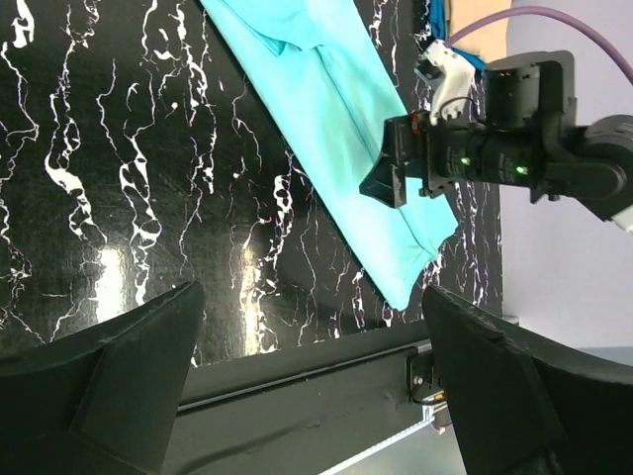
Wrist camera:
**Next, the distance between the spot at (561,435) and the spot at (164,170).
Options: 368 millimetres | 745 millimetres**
368 millimetres

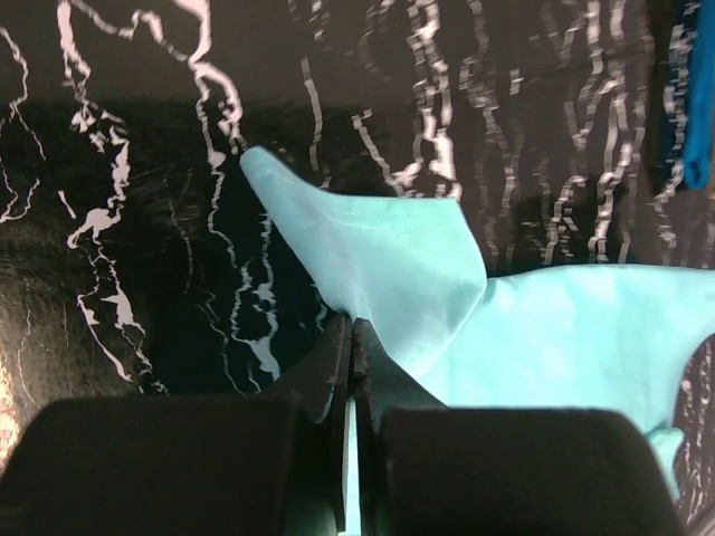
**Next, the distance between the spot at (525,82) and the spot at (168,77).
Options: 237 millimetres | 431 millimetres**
237 millimetres

